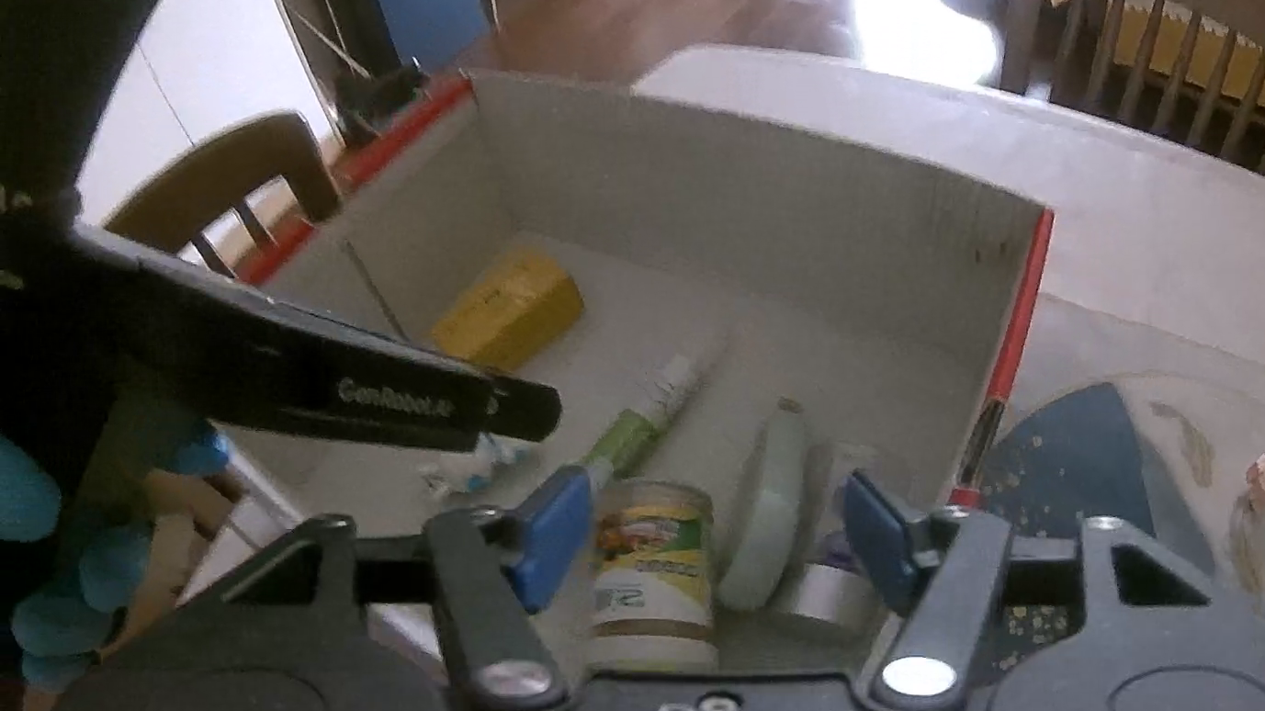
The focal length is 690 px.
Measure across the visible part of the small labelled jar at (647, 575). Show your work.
Real size ≈ 4.1 cm
Endpoints: (593, 575), (712, 575)
Size in pixels = 712 - 593 = 119 px
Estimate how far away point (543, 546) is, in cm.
9.6
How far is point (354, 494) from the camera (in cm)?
29.5
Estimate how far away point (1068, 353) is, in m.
0.313
